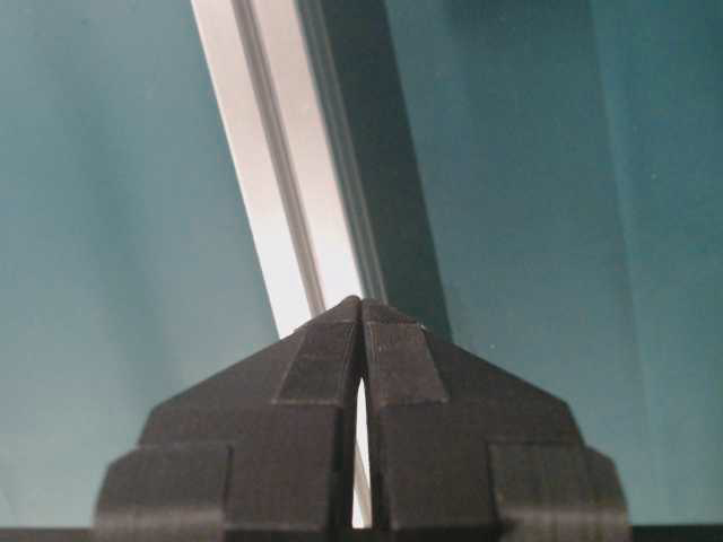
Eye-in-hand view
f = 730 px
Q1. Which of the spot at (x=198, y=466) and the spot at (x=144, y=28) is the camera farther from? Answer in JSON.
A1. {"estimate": "spot at (x=144, y=28)"}

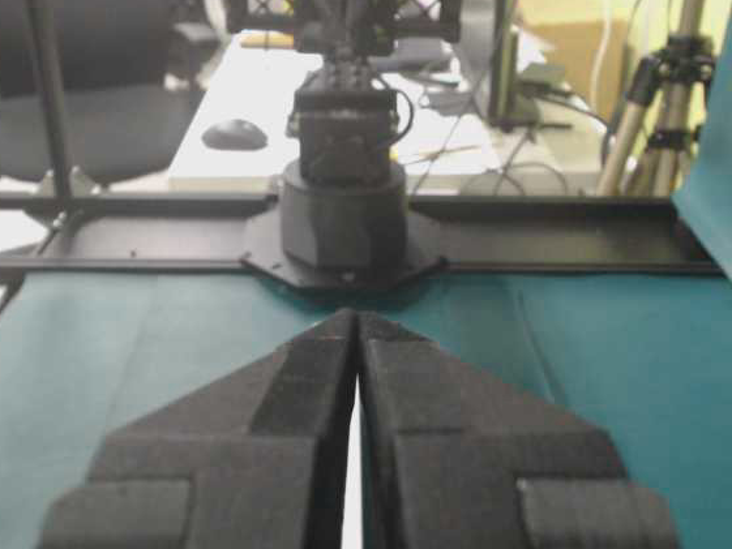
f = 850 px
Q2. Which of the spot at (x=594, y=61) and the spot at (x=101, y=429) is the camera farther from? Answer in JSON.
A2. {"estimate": "spot at (x=594, y=61)"}

